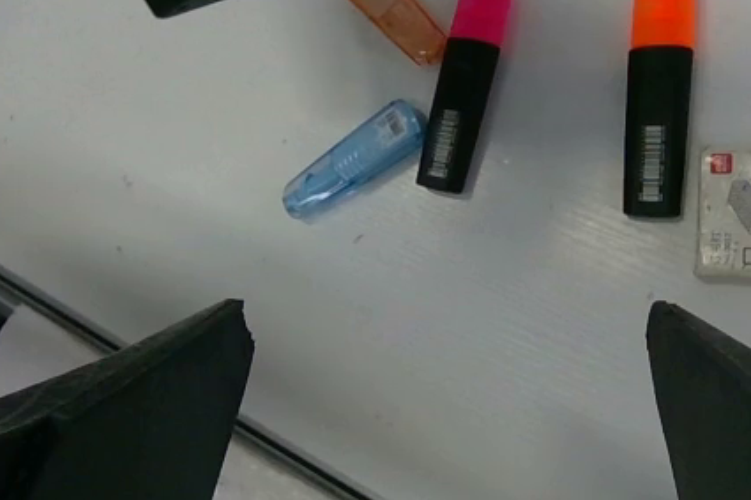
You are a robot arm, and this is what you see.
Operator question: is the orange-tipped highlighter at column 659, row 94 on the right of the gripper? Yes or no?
Yes.
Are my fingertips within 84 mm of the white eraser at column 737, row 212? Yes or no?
No.
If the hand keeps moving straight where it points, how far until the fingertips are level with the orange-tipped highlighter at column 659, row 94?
152 mm.
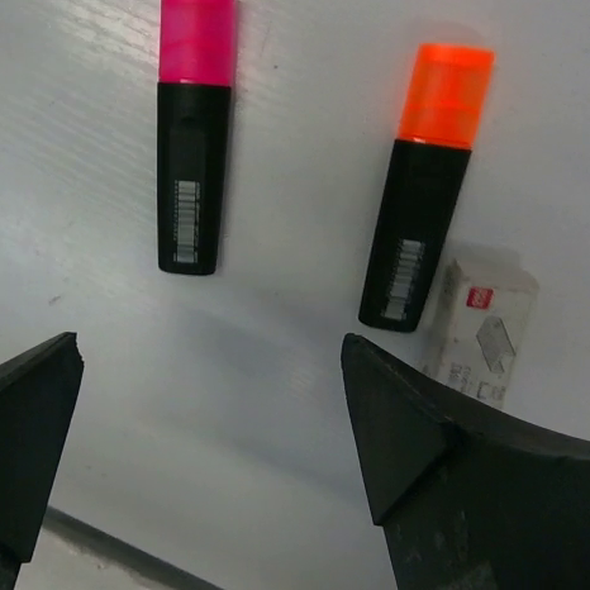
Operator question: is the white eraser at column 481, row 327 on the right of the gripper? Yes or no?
Yes.
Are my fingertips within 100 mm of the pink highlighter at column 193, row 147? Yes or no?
Yes.
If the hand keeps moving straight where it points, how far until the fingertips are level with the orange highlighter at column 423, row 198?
58 mm.
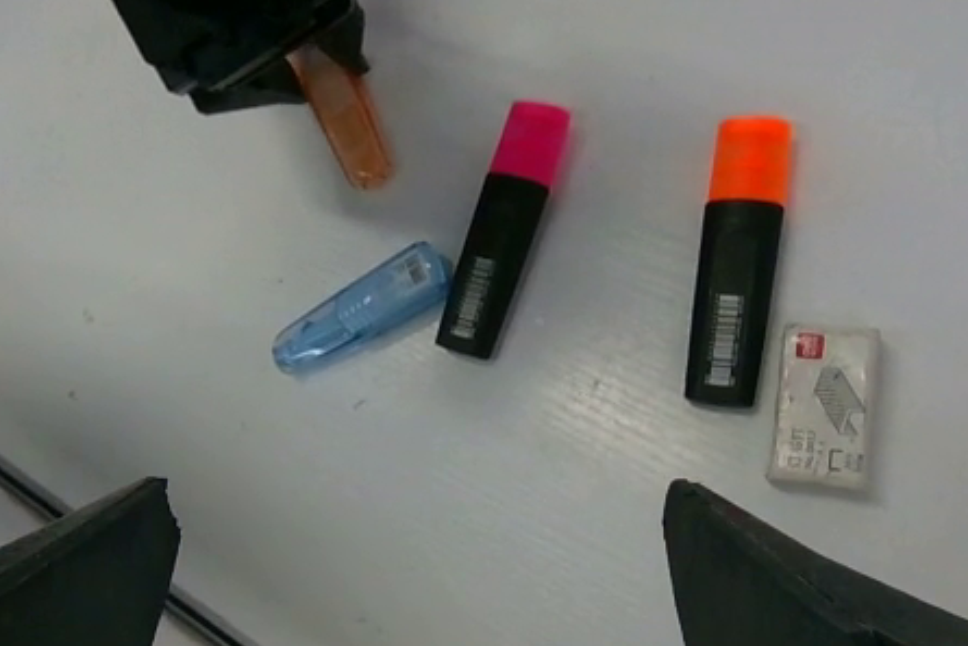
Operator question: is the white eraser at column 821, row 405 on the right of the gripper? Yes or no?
Yes.
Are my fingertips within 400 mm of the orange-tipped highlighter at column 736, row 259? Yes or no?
Yes.
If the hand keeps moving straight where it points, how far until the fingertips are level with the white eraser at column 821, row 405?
94 mm.
